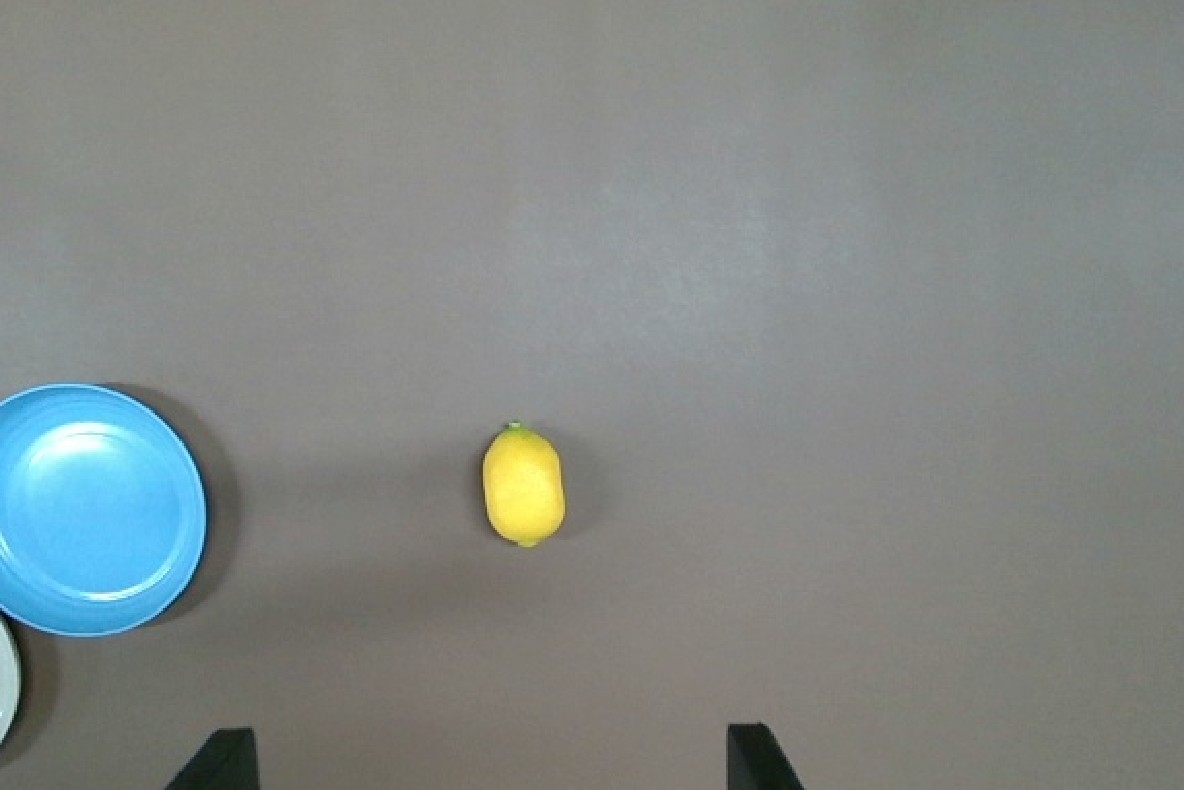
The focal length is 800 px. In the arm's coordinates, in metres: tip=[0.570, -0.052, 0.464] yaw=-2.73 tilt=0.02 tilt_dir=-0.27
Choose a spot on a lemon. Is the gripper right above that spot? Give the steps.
Lemon: at (524, 485)
Where the gripper would land: (537, 470)
Error right in the image ≈ -0.009 m
Error up in the image ≈ -0.011 m
Image right, in the arm's axes = (cos(yaw), sin(yaw)) = (cos(-2.73), sin(-2.73)) = (-0.916, -0.400)
Image up, in the arm's axes = (-sin(yaw), cos(yaw)) = (0.400, -0.916)
Move = error right × image right + error up × image up = -0.009 × (-0.916, -0.400) + (-0.011) × (0.400, -0.916) = (0.004, 0.014) m
Target = tip + move = (0.570, -0.052) + (0.004, 0.014) = (0.574, -0.038) m
Length of the move = √(0.004² + 0.014²) = 0.015 m
Lined up (within 0.02 m)? 0.015 < 0.02, so yes
